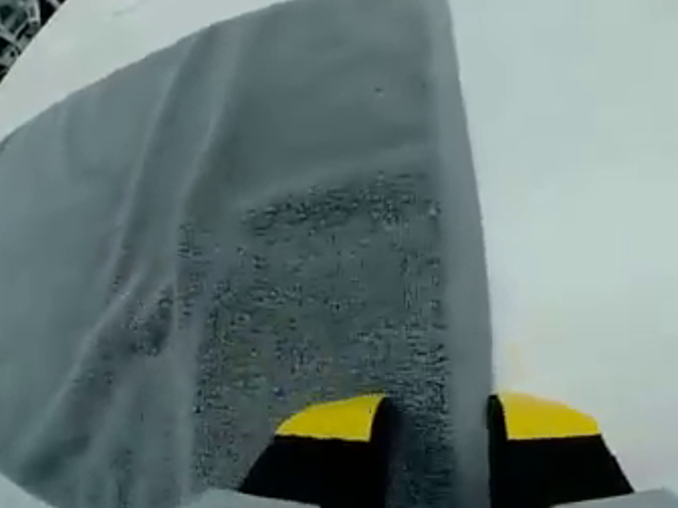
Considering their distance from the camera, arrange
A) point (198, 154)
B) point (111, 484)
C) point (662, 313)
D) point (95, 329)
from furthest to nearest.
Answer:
point (198, 154) → point (95, 329) → point (111, 484) → point (662, 313)

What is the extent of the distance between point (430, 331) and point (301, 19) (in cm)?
23.0

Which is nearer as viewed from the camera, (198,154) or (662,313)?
(662,313)

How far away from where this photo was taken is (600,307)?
0.400 ft

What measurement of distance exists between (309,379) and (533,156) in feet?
0.401

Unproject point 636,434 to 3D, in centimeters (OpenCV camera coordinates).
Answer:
(8.8, 6.0, 10.0)

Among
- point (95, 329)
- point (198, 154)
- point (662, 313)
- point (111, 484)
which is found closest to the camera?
point (662, 313)

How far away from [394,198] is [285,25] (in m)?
0.177

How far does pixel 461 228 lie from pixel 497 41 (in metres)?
0.113

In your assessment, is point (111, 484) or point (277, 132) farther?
point (277, 132)

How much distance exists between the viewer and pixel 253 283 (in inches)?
6.93

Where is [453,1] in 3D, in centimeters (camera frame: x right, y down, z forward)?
(6.4, -15.3, 21.8)

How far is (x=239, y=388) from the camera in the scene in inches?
6.16

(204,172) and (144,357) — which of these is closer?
(144,357)

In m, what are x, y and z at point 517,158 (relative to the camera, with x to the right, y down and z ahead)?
(0.071, -0.038, 0.157)

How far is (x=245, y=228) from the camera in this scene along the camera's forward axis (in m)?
0.191

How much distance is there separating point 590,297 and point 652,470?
0.065m

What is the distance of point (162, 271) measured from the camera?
200 mm

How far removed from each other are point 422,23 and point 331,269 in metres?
0.155

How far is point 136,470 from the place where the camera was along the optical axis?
0.519ft

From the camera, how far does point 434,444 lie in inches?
4.85

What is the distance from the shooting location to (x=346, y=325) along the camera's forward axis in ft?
0.502

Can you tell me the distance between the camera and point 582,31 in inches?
6.86
